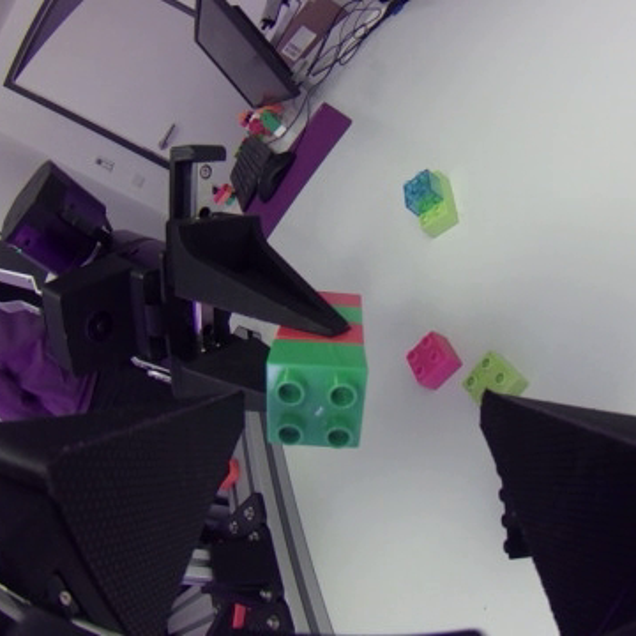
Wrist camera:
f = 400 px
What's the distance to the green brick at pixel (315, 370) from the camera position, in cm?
12.0
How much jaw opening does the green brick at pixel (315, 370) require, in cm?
2.9
